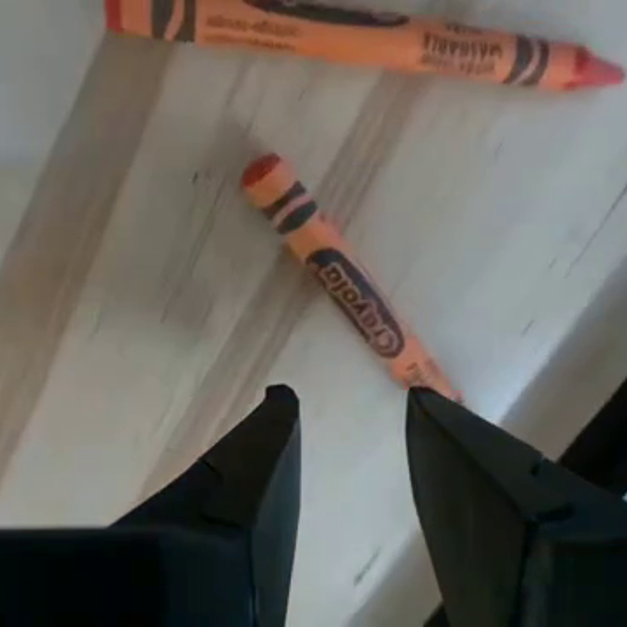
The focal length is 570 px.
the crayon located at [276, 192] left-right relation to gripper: left
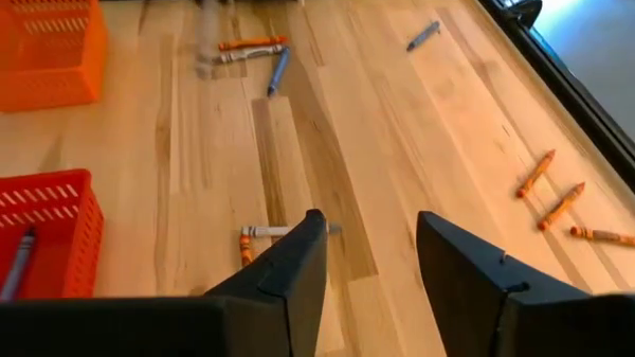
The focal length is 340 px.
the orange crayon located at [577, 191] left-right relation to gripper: right
